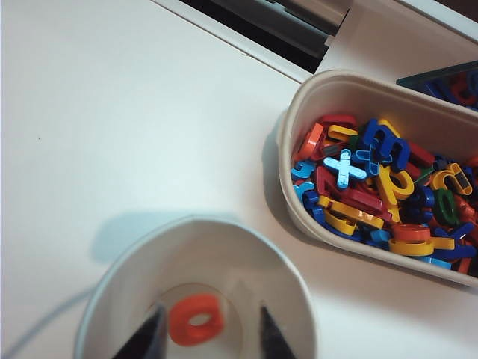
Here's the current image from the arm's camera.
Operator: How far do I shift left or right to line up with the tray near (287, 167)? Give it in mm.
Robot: right by 30
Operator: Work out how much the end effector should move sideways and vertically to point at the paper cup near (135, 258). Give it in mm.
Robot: left by 27; up by 0
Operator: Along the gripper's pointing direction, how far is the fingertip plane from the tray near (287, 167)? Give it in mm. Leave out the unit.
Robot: 93
